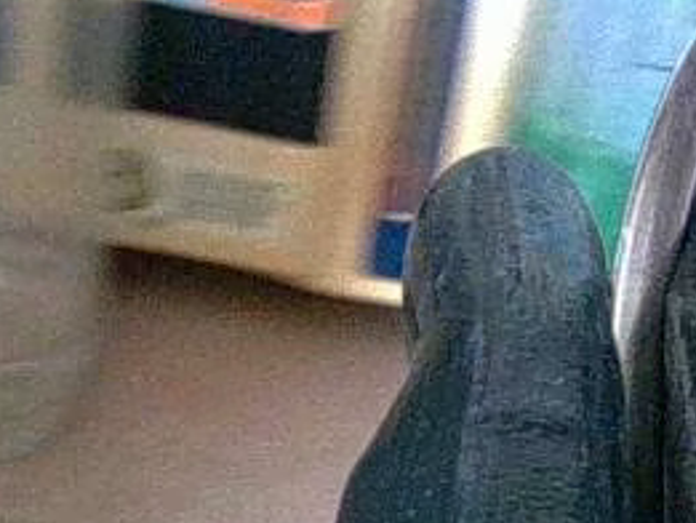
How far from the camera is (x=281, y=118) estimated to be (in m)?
0.290

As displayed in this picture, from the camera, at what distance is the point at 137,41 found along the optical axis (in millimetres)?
285

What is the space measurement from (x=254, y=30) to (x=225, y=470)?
11.0cm

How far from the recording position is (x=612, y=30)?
0.870 feet

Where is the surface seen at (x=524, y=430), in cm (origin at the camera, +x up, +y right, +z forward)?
(-1.0, 1.1, 6.4)

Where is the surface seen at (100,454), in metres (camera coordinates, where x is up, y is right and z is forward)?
(-0.046, -0.058, 0.278)

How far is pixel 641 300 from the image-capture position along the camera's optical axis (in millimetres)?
81

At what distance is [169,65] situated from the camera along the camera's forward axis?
287 millimetres

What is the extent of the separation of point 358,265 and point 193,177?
5.1 cm

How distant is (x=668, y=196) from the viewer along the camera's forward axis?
87mm

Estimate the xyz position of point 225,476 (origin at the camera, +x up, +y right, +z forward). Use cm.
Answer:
(-5.2, -2.8, 27.6)

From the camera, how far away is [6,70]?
0.841 feet

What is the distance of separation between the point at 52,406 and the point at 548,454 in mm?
234

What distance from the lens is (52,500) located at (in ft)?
0.866

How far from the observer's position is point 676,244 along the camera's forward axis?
8.5cm

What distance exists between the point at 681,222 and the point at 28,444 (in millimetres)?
219

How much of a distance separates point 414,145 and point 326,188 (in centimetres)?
2.7
